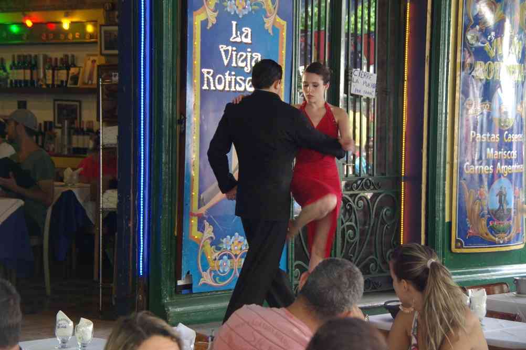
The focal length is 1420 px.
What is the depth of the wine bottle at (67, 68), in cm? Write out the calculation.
Endpoints: (65, 54), (66, 86)
True span ≈ 29.8 cm
Span in pixels = sqrt((66 - 65)^2 + (86 - 54)^2) = 32 px
Distance = focal length * true span / span in pixels = 1420 * 29.8 / 32 = 1322.4 cm
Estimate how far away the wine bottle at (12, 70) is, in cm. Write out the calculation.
Endpoints: (12, 54), (12, 86)
True span ≈ 31.2 cm
Span in pixels = 86 - 54 = 32 px
Distance = focal length * true span / span in pixels = 1420 * 31.2 / 32 = 1384.5 cm
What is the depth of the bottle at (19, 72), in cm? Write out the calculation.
Endpoints: (19, 55), (19, 86)
True span ≈ 30.6 cm
Span in pixels = 86 - 55 = 31 px
Distance = focal length * true span / span in pixels = 1420 * 30.6 / 31 = 1401.7 cm
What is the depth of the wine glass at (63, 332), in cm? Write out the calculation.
Endpoints: (64, 319), (60, 348)
True span ≈ 12.5 cm
Span in pixels = sqrt((64 - 60)^2 + (348 - 319)^2) = 29 px
Distance = focal length * true span / span in pixels = 1420 * 12.5 / 29 = 612.1 cm
